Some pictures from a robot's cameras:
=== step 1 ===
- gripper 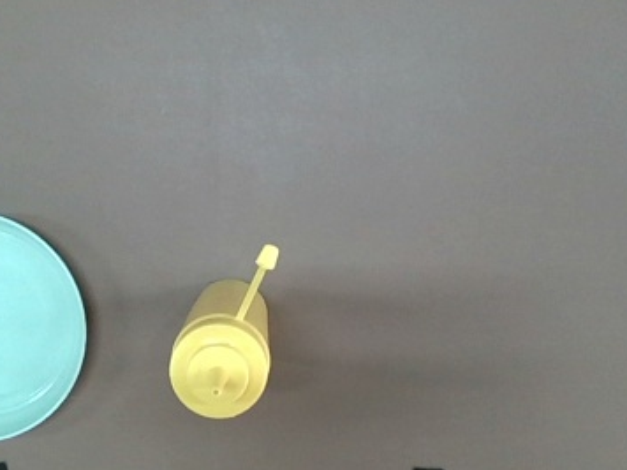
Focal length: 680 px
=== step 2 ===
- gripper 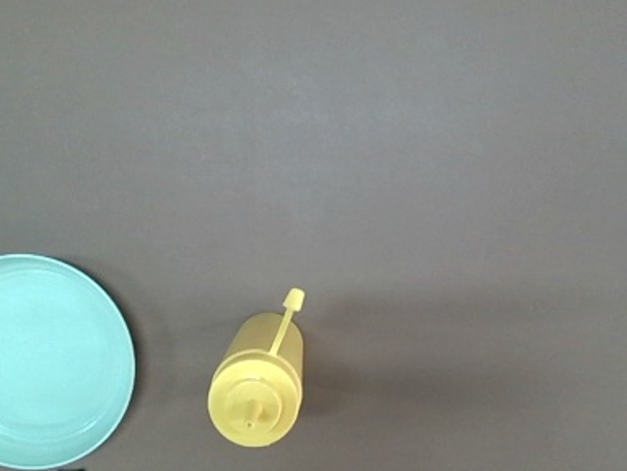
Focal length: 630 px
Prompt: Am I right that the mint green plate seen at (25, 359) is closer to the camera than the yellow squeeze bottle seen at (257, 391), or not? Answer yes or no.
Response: no

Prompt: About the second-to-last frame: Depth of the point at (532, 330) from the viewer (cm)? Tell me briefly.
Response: It's roughly 59.5 cm from the lens.

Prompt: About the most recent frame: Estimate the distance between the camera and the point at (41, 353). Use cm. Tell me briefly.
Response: Approximately 57.9 cm.

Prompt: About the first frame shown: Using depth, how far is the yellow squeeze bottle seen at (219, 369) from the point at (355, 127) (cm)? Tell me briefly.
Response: About 25.3 cm.

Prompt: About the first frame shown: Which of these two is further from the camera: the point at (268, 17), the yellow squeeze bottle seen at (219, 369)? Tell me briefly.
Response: The farther one is the point at (268, 17).

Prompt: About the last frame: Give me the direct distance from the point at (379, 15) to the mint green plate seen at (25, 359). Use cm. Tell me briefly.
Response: ~44.9 cm

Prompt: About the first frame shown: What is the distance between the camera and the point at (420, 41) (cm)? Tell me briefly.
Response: That's 56.9 cm.

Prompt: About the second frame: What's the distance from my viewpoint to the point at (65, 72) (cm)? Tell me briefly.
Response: Maybe 57.1 cm.

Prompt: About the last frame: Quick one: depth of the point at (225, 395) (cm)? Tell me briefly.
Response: 41.3 cm, roughly.

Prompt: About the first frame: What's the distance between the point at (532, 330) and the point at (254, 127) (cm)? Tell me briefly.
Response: 29.2 cm

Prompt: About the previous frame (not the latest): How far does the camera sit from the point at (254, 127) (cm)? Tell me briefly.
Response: Depth: 56.8 cm.

